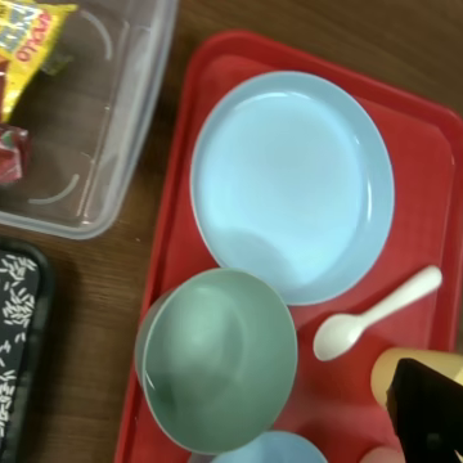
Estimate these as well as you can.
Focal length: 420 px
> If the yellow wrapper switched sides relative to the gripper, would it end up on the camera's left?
no
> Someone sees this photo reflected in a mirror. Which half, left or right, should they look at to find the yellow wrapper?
right
